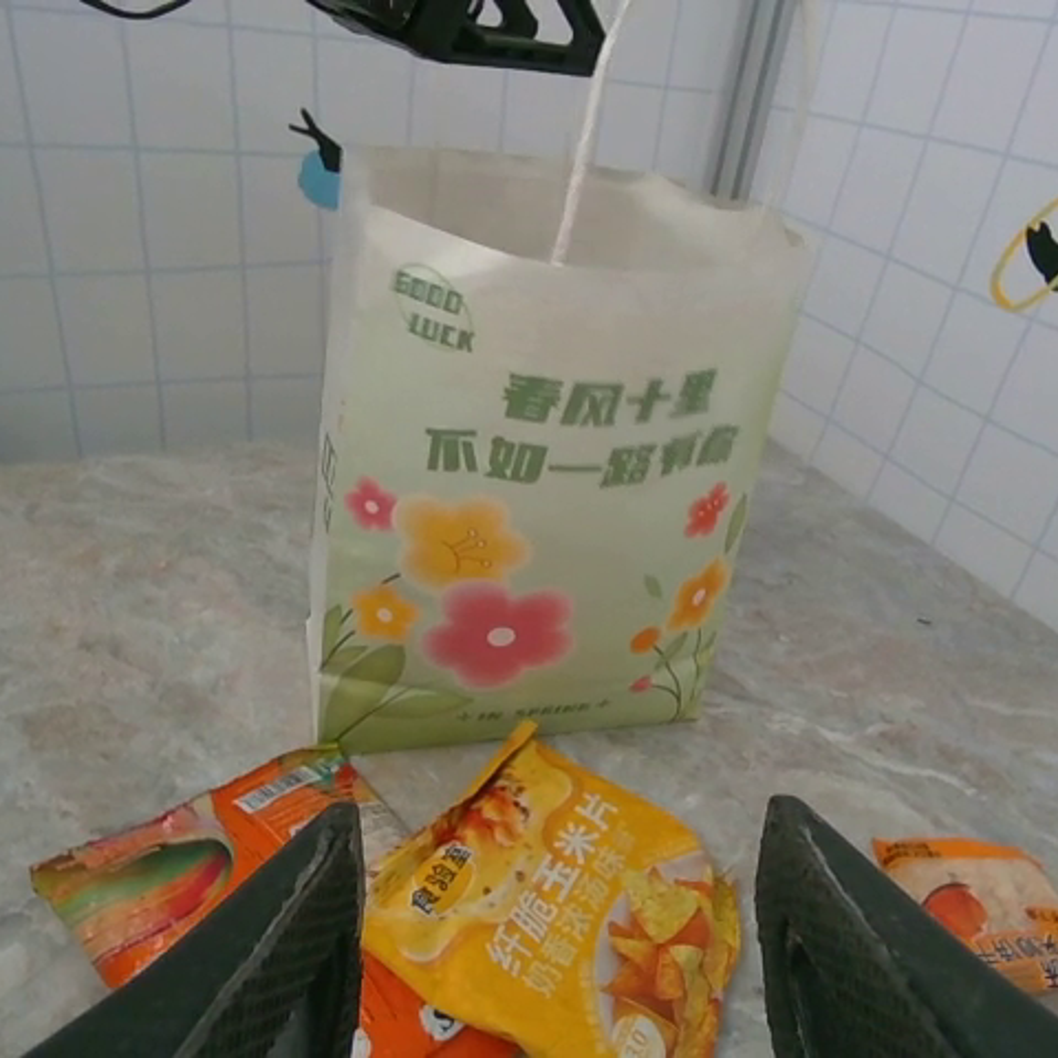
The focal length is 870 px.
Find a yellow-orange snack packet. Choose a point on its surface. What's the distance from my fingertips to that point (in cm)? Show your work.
Where the fingertips would meet: pixel (564, 845), depth ~ 9.5 cm
Yellow-orange snack packet: pixel (554, 913), depth ~ 33.6 cm
Ahead = object depth - fingertip depth = 33.6 - 9.5 = 24.1 cm
Right of the fingertips ~ 0.1 cm
Down from the fingertips ~ 11.5 cm
Straight-line distance = sqrt(ahead**2 + right**2 + down**2) = sqrt(24.1**2 + 0.1**2 + 11.5**2) = 26.7 cm
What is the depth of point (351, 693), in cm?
40.0
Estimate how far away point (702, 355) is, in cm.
31.7
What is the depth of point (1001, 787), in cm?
47.2
